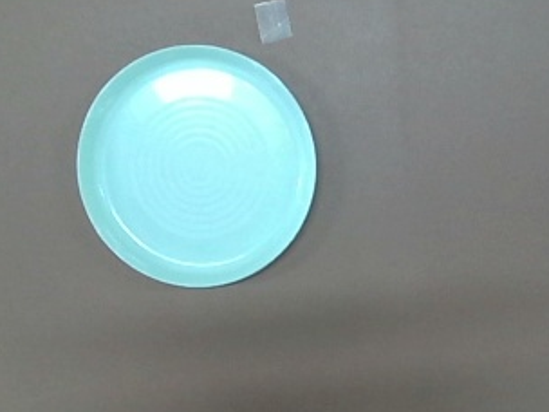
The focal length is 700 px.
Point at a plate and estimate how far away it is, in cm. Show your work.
Pixel: (195, 149)
Edges: (195, 46), (195, 286)
Span in the image = 286 - 46 = 240 px
Physical span ≈ 18.3 cm
Distance = focal length * physical span / span in the image = 700 * 18.3 / 240 = 53.4 cm
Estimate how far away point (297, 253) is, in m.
0.551
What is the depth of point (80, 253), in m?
0.559
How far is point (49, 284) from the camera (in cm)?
56.4
